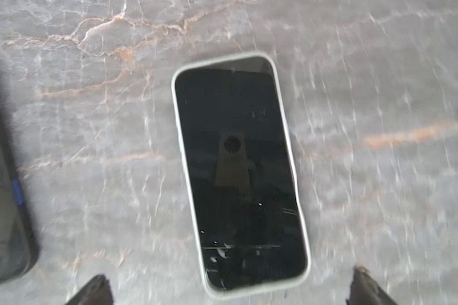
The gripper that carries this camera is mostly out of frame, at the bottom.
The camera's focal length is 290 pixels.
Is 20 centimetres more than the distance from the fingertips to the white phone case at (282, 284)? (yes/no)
yes
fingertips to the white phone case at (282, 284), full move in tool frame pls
right 3.9 centimetres, down 9.6 centimetres and forward 7.3 centimetres
